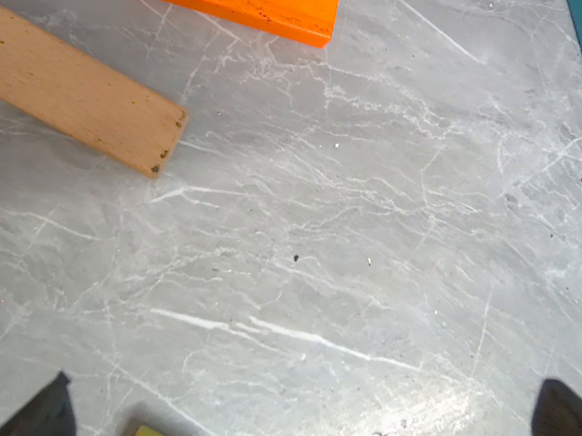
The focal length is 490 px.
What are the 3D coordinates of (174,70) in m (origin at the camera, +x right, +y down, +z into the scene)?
(-0.050, -0.060, 0.207)

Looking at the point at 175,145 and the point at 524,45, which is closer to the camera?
the point at 175,145

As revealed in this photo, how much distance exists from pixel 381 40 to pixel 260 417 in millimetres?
167

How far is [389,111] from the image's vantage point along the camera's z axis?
0.231 m

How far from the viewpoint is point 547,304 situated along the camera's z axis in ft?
0.835

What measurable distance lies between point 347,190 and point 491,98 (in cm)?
9.2

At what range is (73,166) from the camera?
200mm

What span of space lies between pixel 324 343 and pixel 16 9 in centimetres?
18.4

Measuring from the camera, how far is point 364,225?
0.230 meters

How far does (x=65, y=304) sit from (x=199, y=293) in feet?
0.166

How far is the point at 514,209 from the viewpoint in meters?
0.249

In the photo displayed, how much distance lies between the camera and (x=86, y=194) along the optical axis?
202 mm

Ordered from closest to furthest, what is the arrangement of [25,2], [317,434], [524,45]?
1. [25,2]
2. [317,434]
3. [524,45]

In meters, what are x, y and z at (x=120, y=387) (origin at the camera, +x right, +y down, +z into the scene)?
(-0.065, 0.059, 0.207)

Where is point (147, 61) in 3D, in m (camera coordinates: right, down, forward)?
(-0.061, -0.063, 0.205)

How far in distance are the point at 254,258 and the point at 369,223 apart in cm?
5.5

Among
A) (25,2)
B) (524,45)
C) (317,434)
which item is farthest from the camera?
(524,45)

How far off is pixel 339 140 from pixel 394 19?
0.065 meters

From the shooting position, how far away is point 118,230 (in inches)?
8.06

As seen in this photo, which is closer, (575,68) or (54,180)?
(54,180)

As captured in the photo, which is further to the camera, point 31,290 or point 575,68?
point 575,68

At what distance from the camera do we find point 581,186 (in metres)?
0.259

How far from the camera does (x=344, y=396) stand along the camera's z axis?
0.229 meters
